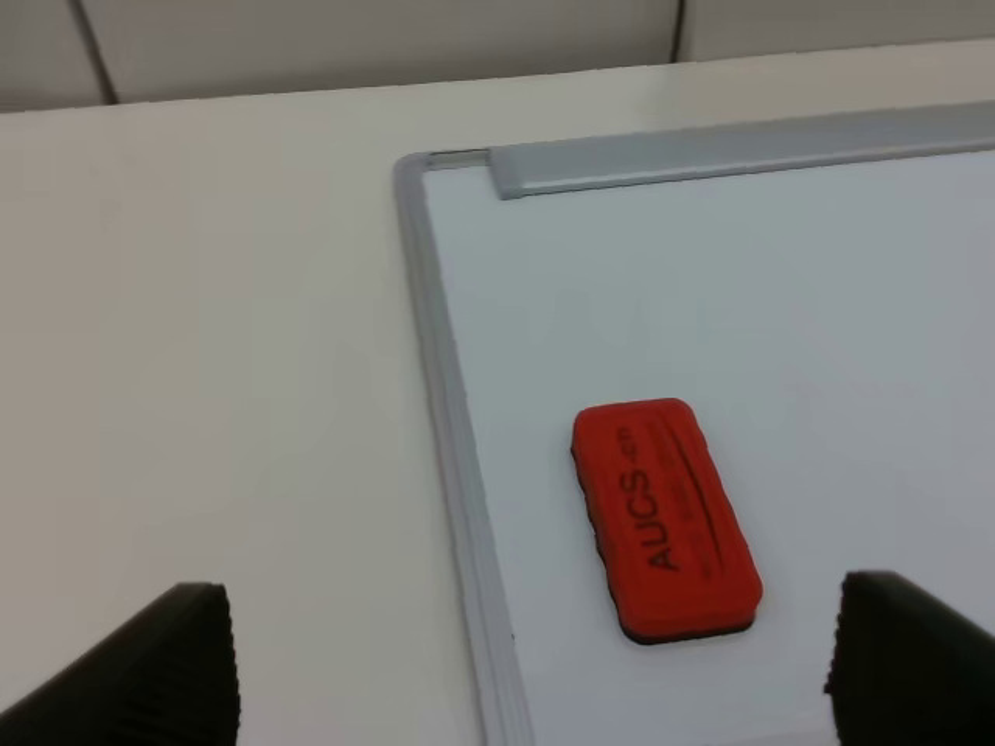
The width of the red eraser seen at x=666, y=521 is 6 cm.
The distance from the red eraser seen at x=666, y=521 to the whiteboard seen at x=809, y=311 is 17 cm.
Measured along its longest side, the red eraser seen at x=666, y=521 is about 11 cm.
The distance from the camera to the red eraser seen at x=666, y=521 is 40 cm.
